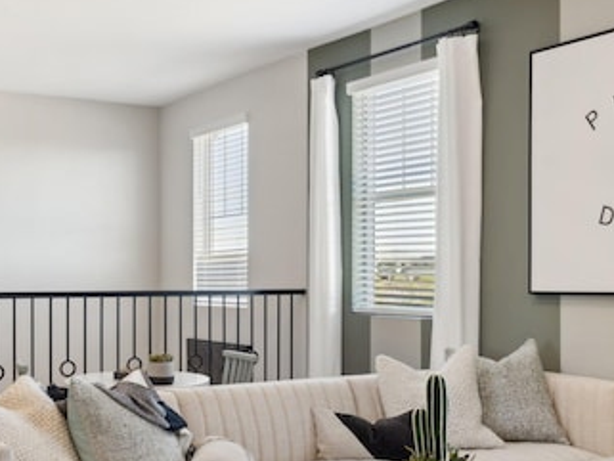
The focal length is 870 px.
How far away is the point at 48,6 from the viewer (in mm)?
4669

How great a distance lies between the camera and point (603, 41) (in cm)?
404

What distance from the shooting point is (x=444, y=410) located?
2.38 metres

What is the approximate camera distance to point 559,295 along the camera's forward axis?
13.8 ft

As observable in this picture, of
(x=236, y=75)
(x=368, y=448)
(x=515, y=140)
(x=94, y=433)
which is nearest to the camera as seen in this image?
(x=94, y=433)

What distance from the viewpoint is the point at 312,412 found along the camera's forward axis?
3687mm

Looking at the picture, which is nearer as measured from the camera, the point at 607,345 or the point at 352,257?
the point at 607,345

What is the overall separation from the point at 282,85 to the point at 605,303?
9.22 feet

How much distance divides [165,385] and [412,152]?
6.38ft

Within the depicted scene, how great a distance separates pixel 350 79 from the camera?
17.7 feet

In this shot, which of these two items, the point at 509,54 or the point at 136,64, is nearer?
the point at 509,54

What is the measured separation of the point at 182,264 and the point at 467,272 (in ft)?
10.7

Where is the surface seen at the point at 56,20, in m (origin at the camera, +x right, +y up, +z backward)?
(-1.43, 1.20, -4.92)

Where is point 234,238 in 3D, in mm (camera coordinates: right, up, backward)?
(-555, -60, -6564)

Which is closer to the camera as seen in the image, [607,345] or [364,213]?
[607,345]

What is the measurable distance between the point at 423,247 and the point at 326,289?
28.1 inches

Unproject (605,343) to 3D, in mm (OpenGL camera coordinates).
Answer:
(1338, -513, -4023)

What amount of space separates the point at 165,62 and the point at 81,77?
837 mm

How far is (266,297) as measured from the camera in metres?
5.90

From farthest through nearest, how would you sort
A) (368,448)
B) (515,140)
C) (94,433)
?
1. (515,140)
2. (368,448)
3. (94,433)

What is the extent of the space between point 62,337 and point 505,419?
166 inches

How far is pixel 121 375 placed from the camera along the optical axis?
13.3 feet

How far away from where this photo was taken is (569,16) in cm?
423
